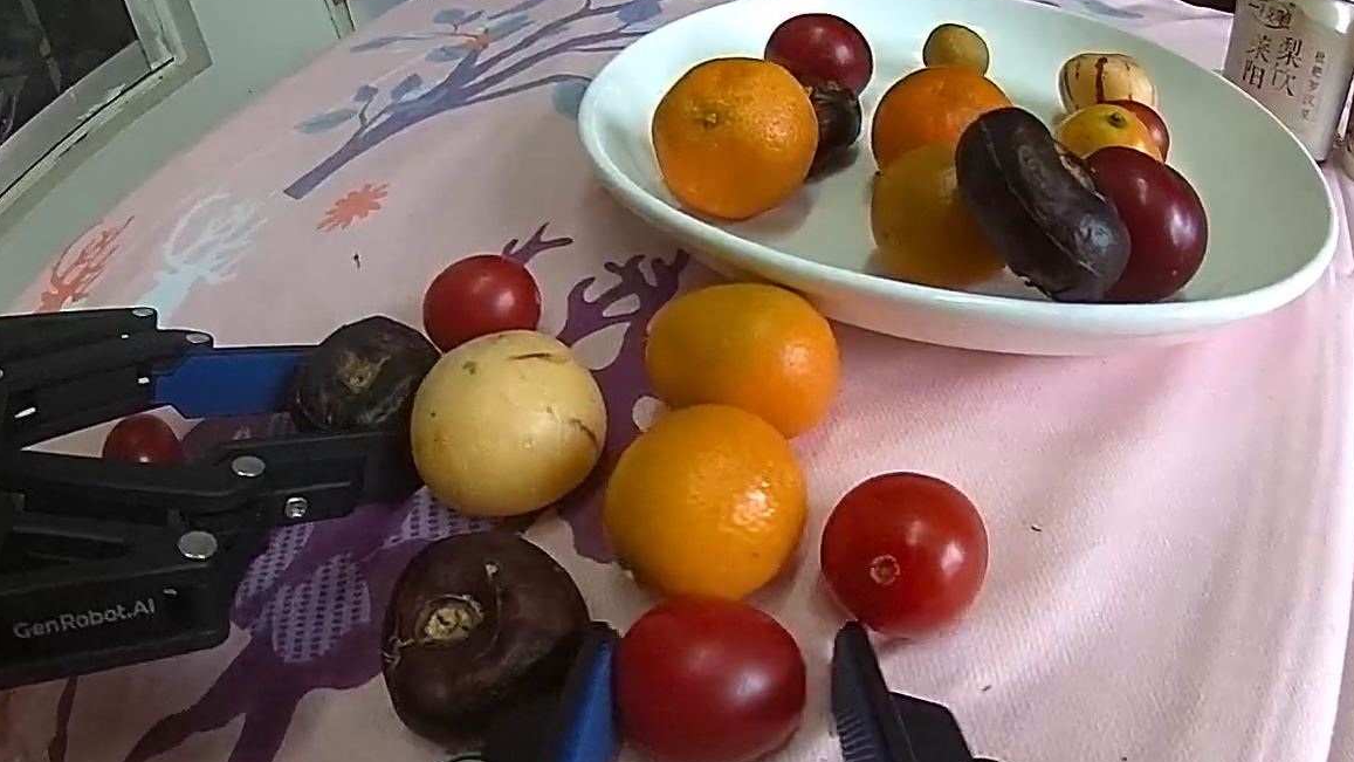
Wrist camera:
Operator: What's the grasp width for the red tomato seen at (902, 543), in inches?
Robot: ~1.1 inches.
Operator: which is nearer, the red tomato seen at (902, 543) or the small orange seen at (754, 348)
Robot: The red tomato.
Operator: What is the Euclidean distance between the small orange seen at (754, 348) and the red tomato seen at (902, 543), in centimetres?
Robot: ~4.8 centimetres.
